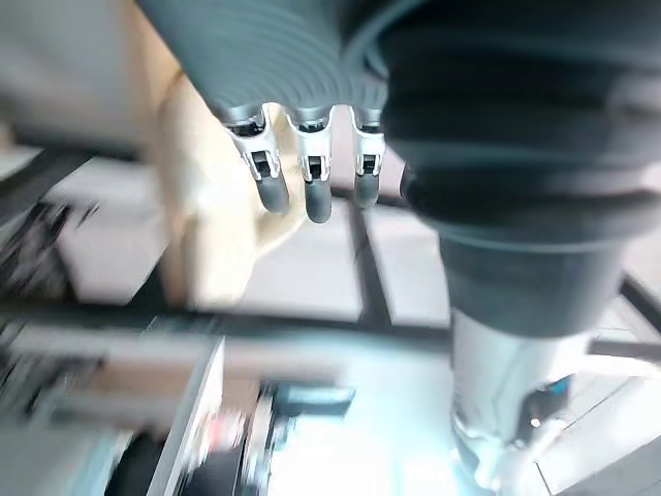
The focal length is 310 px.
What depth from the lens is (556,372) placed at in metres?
0.060

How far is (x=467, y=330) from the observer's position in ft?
0.219

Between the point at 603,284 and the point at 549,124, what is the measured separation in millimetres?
29

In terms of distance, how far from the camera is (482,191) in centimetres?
4.8

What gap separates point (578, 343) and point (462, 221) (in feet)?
0.107

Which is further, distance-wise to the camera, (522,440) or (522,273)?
(522,440)

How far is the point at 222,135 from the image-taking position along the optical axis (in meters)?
0.181

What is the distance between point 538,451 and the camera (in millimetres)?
78

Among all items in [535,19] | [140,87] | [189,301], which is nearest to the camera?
[535,19]

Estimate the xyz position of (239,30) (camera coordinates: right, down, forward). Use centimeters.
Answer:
(-1.6, -3.5, 4.9)

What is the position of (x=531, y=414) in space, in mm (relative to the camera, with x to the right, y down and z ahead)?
(42, 35, 68)

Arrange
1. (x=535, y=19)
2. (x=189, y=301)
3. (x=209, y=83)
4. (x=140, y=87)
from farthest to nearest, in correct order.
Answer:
1. (x=189, y=301)
2. (x=140, y=87)
3. (x=209, y=83)
4. (x=535, y=19)

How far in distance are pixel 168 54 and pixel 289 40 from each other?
131 mm

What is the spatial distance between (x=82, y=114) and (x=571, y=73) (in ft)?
1.576

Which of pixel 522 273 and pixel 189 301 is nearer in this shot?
pixel 522 273

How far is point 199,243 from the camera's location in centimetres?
19.4

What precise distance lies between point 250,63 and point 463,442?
103 millimetres

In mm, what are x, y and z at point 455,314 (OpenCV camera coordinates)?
(26, 13, 68)

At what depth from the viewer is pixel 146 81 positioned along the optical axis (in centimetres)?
15.1

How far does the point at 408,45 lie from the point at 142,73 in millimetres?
159

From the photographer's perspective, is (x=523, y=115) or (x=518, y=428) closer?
(x=523, y=115)

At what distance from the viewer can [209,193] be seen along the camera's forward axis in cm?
18.9

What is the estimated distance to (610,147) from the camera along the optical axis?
0.134ft
